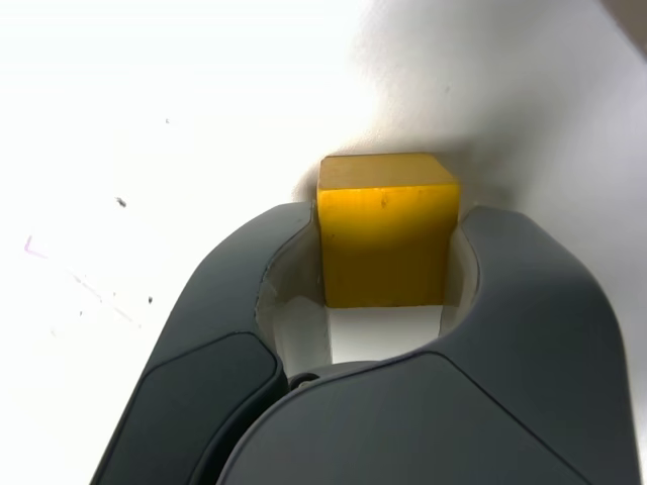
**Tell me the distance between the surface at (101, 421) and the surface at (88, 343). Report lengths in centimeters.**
5.7 cm

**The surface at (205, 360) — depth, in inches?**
2.8 in

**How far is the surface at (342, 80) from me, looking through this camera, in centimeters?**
13.2 cm

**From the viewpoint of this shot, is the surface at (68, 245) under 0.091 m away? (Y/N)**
N

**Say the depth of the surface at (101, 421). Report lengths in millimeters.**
219 mm

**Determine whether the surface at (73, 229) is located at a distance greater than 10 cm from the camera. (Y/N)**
Y

